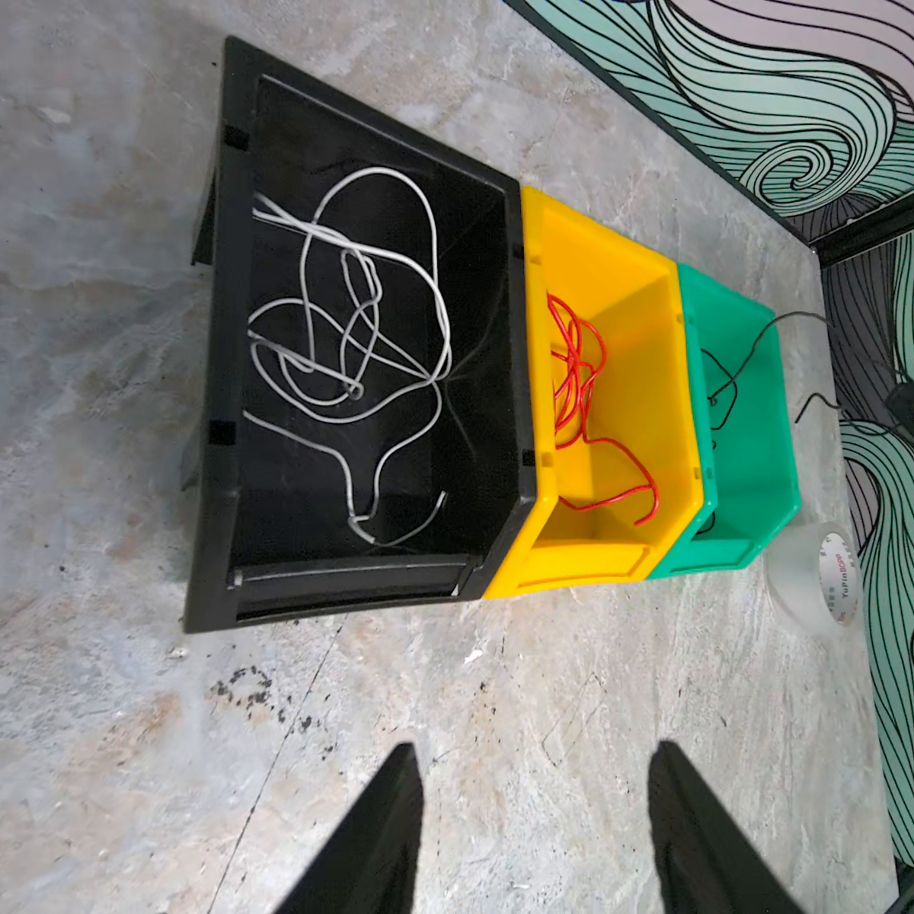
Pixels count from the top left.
1. In this picture, how far from the camera is the yellow bin located at (592, 268)? Tell me briefly.
That's 293 millimeters.
2. i wonder if the black bin located at (298, 544) is wider than 200 millimeters
Return a boolean.
False
3. Work out how far the green plastic bin located at (745, 433) is from the camera's viewpoint. Tell me briefly.
Roughly 392 millimeters.
4. How far back from the lens is the black bin located at (298, 544)? Tell me briefly.
Somewhere near 226 millimeters.
